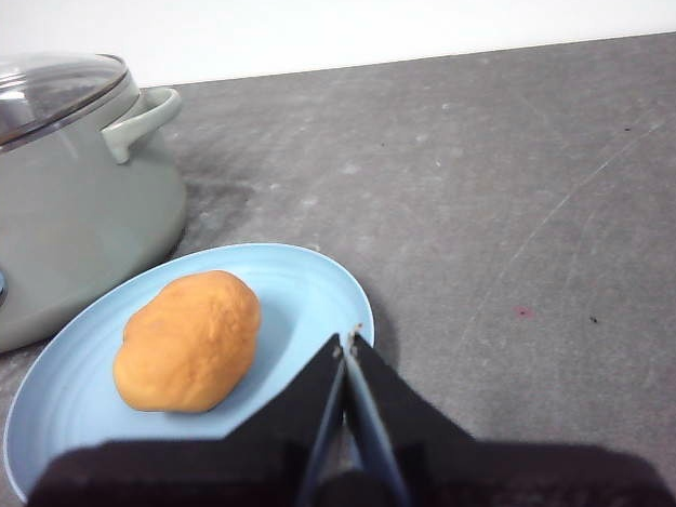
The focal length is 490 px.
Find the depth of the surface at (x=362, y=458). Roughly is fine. Somewhere near 10 cm.
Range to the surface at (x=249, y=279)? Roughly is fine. About 35 cm.
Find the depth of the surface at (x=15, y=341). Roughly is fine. Approximately 31 cm.
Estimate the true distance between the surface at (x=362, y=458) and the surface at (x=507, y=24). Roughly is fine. Estimated: 69 cm.
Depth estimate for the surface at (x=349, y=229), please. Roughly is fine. I'd say 39 cm.
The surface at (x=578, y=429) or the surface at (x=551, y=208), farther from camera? The surface at (x=551, y=208) is more distant.
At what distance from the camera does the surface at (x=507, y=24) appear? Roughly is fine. Roughly 66 cm.
